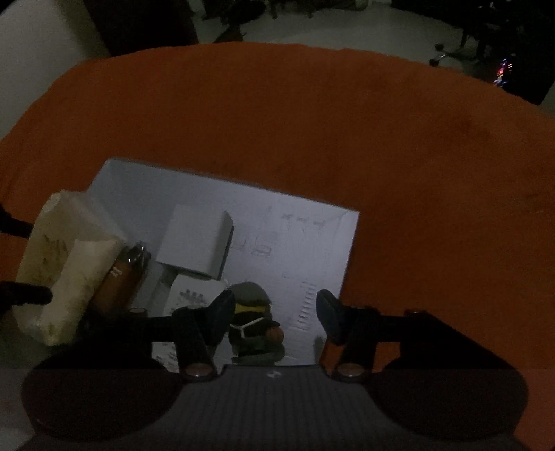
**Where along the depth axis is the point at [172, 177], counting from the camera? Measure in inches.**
~10.7in

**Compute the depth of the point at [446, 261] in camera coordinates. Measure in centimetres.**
~22.5cm

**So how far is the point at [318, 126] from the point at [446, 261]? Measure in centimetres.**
~23.1cm

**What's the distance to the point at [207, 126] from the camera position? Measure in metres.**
~0.352m

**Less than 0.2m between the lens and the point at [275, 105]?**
no

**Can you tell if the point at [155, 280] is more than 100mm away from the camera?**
yes

